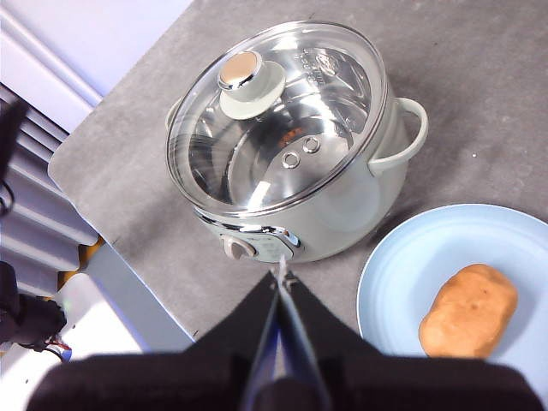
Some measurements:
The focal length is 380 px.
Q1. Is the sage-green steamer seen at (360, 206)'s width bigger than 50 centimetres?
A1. No

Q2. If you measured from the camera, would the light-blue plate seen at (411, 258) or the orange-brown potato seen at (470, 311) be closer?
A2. The orange-brown potato

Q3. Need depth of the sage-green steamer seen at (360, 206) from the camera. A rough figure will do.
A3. Approx. 36 centimetres

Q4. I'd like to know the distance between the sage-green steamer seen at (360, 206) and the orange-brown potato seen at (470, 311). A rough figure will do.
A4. Approx. 13 centimetres

